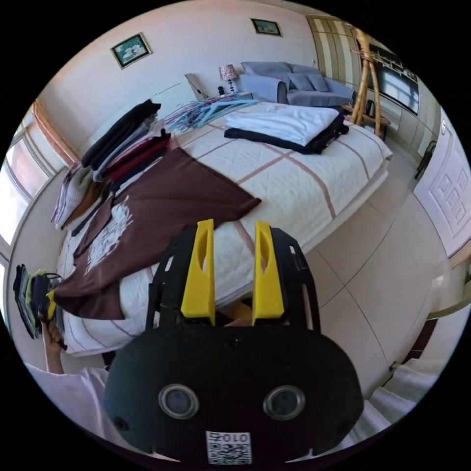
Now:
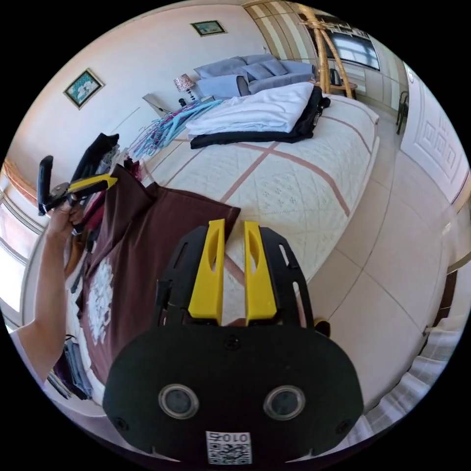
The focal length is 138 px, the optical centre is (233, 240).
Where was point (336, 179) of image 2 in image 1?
[329, 187]
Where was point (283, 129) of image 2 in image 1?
[300, 143]
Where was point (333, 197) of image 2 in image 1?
[322, 200]
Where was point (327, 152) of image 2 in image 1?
[328, 168]
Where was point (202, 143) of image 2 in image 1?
[234, 135]
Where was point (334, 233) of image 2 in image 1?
[318, 226]
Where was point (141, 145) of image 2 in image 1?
[175, 120]
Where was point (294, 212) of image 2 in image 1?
[290, 200]
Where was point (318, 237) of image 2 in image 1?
[304, 224]
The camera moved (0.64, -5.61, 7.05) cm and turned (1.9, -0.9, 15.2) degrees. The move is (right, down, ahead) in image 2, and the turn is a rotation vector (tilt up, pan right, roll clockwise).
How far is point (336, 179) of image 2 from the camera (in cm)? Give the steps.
Same point in image 1: (329, 187)
Lens distortion: too large to triangulate
Depth ≈ 17.7 cm
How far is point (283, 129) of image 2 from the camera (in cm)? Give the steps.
Same point in image 1: (300, 143)
Lens distortion: too large to triangulate
Depth ≈ 19.7 cm
